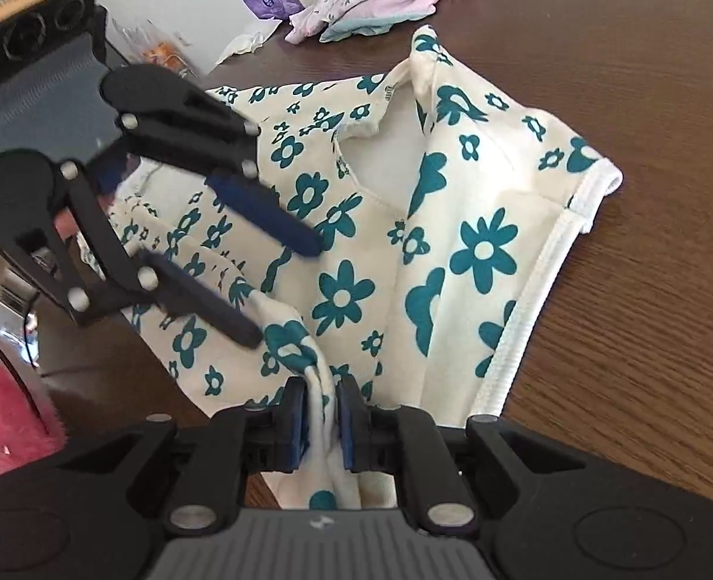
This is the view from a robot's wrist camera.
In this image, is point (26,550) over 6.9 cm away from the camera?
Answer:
no
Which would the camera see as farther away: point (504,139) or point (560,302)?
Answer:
Point (504,139) sits farther back.
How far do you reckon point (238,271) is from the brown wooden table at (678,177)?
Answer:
Close to 23.6 cm.
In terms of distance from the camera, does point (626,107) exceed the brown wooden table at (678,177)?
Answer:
yes
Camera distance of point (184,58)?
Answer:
Roughly 172.4 cm from the viewpoint.
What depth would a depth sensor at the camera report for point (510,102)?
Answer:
Close to 20.3 cm.
